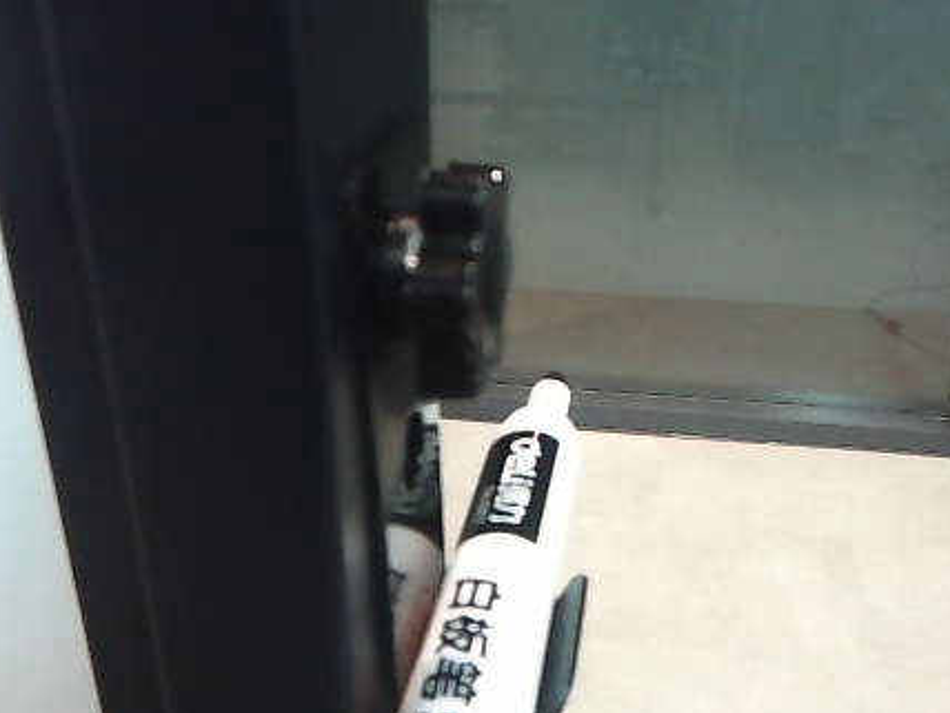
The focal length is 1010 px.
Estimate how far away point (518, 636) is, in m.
0.117
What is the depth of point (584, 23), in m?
1.589
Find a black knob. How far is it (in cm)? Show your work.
Location: (458, 263)
Edges: (442, 395), (467, 165)
Size in pixels = √((467 - 442)² + (395 - 165)²) = 231 px
True size ≈ 2.1 cm
Distance from the camera = focal length · true size / size in pixels = 1010 · 2.1 / 231 = 9.2 cm
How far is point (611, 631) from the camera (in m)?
1.425
